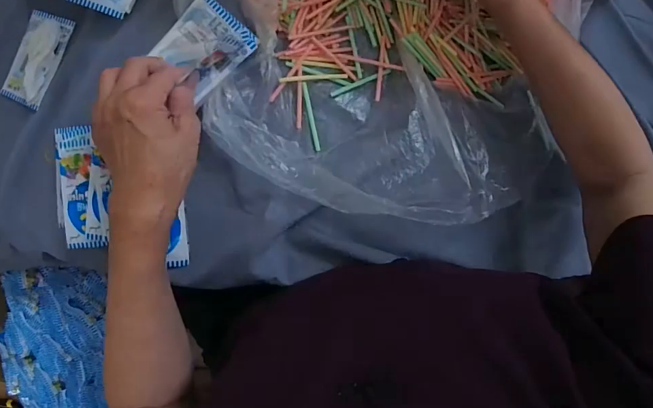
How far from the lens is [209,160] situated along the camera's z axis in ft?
1.20

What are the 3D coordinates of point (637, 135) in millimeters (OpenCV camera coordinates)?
(254, -46, 266)

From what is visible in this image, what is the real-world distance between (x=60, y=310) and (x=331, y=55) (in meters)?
0.56

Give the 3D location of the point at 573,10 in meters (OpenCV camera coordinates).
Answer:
(0.252, -0.178, 0.329)

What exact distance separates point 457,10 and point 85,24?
1.221 ft

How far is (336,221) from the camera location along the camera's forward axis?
1.213 ft

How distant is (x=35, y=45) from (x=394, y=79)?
377 millimetres

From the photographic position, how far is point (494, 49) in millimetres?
356

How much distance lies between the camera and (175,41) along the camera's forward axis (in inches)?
13.39

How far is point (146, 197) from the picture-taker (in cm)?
27.5

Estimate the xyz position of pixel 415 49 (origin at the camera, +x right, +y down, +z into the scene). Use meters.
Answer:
(0.082, -0.134, 0.348)

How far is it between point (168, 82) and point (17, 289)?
51.1cm

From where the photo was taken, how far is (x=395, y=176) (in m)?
0.34

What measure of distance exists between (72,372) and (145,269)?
454 mm

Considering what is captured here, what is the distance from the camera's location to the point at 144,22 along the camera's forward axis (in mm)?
353

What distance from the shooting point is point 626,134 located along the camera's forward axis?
0.27 meters

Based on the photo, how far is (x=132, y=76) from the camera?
0.930ft
